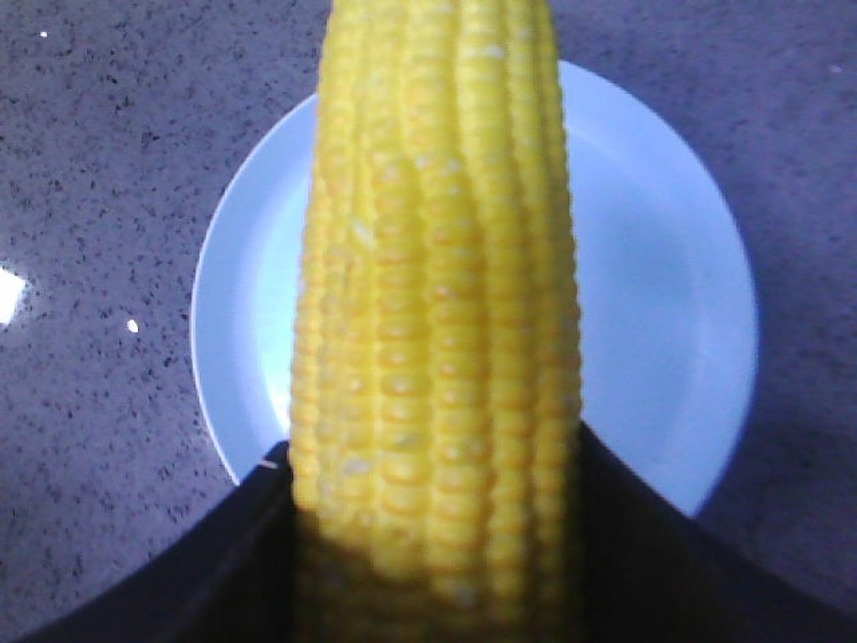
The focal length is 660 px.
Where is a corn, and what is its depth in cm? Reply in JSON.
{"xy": [435, 323], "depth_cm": 8.5}
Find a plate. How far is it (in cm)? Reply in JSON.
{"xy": [670, 281], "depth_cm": 22.2}
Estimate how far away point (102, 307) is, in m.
0.263
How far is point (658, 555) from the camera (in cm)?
7.6
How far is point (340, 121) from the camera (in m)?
0.099
